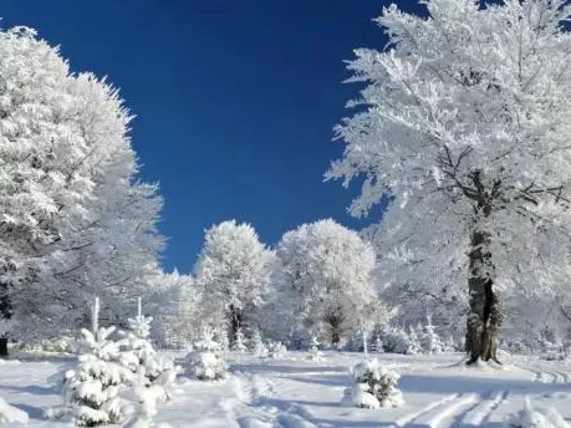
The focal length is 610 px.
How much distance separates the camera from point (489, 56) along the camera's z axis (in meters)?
14.2

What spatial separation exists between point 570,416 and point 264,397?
4.85m

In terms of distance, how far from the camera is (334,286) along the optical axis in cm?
4566

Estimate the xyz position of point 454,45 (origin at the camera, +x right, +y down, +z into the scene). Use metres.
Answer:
(4.25, -4.23, 15.55)

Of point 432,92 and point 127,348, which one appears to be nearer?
point 127,348

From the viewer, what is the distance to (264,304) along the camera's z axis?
1768 inches

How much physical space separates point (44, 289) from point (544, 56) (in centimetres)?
1544

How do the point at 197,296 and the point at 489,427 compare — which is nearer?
the point at 489,427

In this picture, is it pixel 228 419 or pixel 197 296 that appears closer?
pixel 228 419

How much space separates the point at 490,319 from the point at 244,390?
696cm

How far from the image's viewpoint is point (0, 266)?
17.8 meters

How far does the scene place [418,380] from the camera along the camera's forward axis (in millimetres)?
12129

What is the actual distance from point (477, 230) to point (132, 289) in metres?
11.5

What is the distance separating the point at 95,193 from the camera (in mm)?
20637

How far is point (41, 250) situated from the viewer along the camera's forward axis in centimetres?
1894

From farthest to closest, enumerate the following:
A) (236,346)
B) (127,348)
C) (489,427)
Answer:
(236,346), (127,348), (489,427)

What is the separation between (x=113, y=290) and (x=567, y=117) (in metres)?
14.2

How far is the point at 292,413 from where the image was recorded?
8746 millimetres

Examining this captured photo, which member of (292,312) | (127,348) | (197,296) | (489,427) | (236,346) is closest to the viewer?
(489,427)

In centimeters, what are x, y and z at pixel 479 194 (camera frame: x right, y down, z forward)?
(450, -44, 1429)

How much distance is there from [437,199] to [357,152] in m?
2.28

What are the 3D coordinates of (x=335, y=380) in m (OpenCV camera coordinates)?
(1.04, 3.46, 12.68)

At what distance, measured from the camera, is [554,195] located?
14.4 metres
